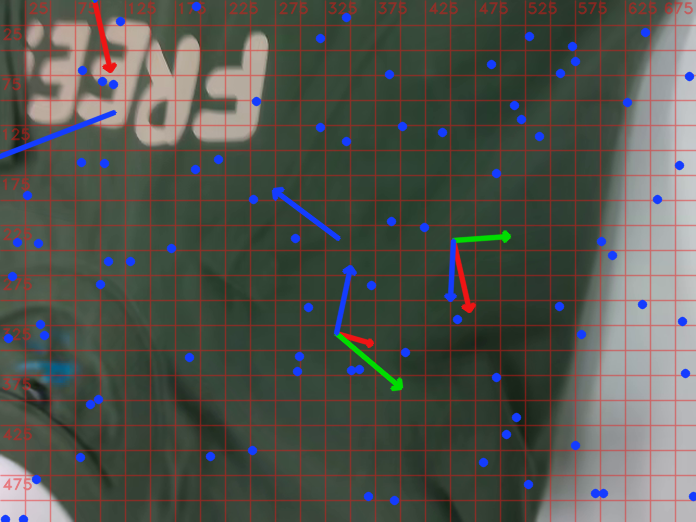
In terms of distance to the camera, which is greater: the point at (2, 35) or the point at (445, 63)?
The point at (2, 35).

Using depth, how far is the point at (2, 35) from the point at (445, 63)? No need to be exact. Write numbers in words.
Twenty-five centimetres.

